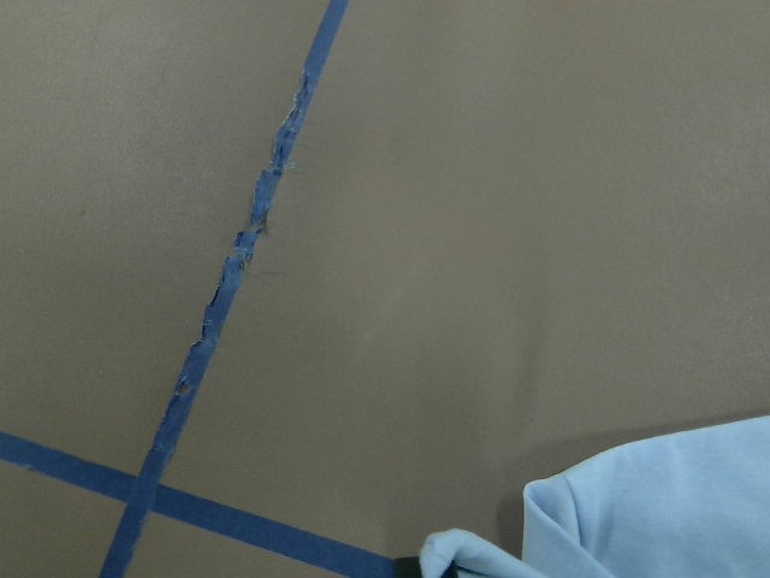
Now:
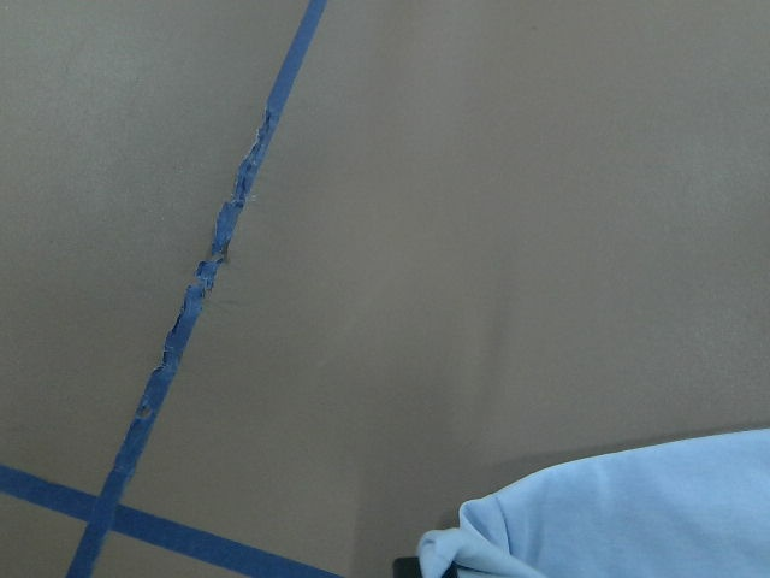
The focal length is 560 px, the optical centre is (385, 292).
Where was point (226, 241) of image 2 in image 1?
[265, 210]
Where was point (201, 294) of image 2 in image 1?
[240, 265]
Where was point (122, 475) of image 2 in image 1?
[161, 453]
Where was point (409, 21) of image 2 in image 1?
out of view
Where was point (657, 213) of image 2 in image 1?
[727, 176]
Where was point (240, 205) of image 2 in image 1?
[278, 173]
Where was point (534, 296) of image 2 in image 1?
[596, 265]
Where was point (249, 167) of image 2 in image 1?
[287, 134]
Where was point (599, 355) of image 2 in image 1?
[668, 327]
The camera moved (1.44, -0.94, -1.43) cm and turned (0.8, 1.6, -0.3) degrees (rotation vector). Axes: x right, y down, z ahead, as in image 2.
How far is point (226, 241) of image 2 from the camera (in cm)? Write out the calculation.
In image 1: (265, 210)
Lens distortion: small
Corrected for the turn = (265, 210) rotated by (-0.8, -1.6, 0.3) degrees = (249, 217)
Parallax in y = 217 - 241 = -24 px
Pixels from centre = 217 - 292 = -75 px
Depth = (focal length * move down - pixels from centre * move ahead) / parallax = (560 * (-0.94) - (-75) * (-1.43)) / (-24) = (-526.4 - 107.25) / (-24) = -633.65 / (-24) = 26.4 cm
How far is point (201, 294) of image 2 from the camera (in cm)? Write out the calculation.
In image 1: (240, 265)
Lens distortion: small
Corrected for the turn = (240, 265) rotated by (-0.8, -1.6, 0.3) degrees = (223, 272)
Parallax in x = 223 - 201 = 22 px
Pixels from centre = 223 - 385 = -162 px
Depth = (focal length * move right - pixels from centre * move ahead) / parallax = (560 * 1.44 - (-162) * (-1.43)) / 22 = (806.4 - 231.66) / 22 = 574.74 / 22 = 26.1 cm
